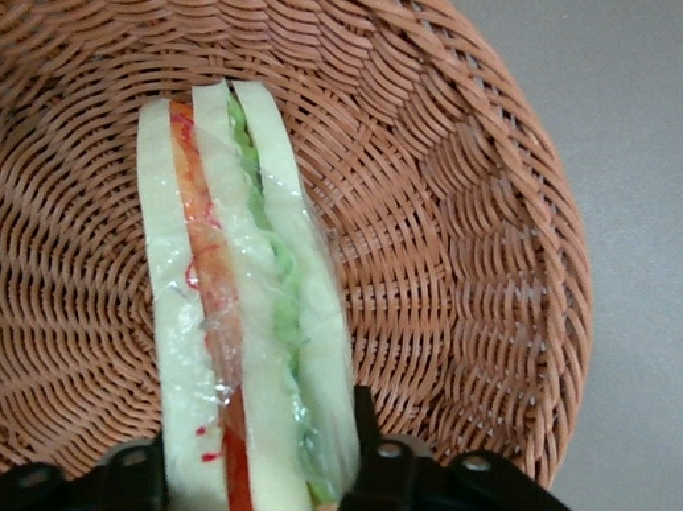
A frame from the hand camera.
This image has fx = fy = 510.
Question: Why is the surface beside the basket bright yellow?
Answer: It's actually grey, not yellow.

Question: Let me check the distance from the spot at (604, 345) to the round reddish-brown wicker basket located at (451, 180).
Answer: 11.4 cm

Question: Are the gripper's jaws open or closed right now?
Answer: The gripper is partly open, with its jaws on either side of the sandwich.

Question: Give me the range from the camera to the spot at (604, 345).
Answer: 23.7 cm

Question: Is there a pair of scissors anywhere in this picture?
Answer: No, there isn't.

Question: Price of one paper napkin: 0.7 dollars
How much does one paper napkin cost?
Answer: 0.7 dollars

Question: Check which of the round reddish-brown wicker basket located at (451, 180) and the spot at (608, 419) is farther from the camera.
Answer: The spot at (608, 419)

